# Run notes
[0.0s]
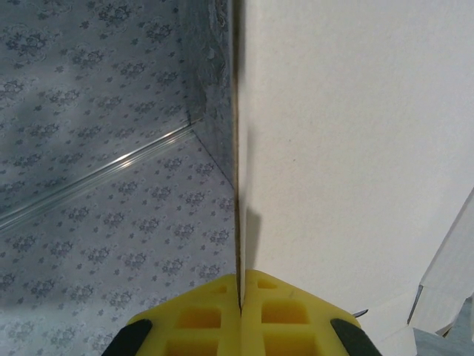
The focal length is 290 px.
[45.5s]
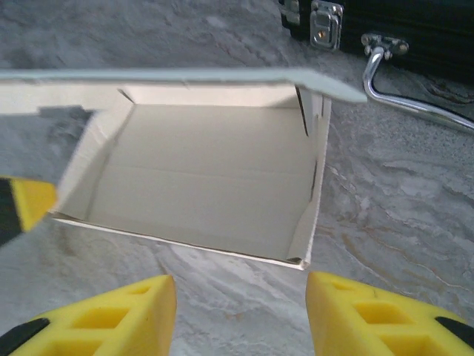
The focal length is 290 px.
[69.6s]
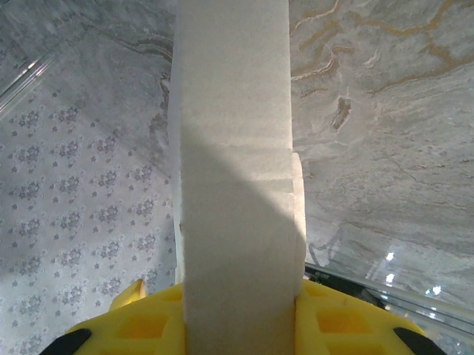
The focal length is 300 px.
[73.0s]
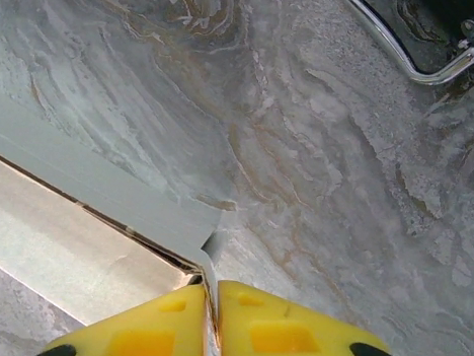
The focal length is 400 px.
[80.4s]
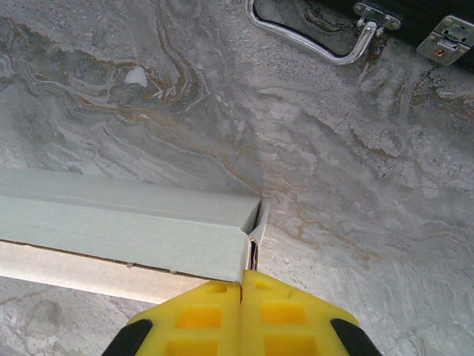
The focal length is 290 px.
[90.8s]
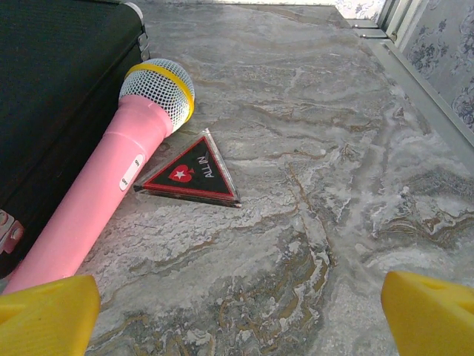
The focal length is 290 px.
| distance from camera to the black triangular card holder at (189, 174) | 19.3 cm |
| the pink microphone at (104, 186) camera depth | 15.8 cm |
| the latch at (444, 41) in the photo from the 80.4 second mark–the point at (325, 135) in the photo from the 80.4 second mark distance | 9.8 cm |
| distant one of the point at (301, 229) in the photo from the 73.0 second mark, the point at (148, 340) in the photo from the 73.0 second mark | the point at (301, 229) in the photo from the 73.0 second mark |
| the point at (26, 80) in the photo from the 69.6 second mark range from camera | 72.4 cm |
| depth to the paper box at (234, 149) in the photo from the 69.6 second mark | 6.8 cm |
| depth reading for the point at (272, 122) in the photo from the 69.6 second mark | 6.9 cm |
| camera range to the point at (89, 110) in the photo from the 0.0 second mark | 56.8 cm |
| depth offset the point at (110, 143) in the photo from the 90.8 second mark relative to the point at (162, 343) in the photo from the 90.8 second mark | 3.1 cm |
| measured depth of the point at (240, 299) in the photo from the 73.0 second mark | 8.4 cm |
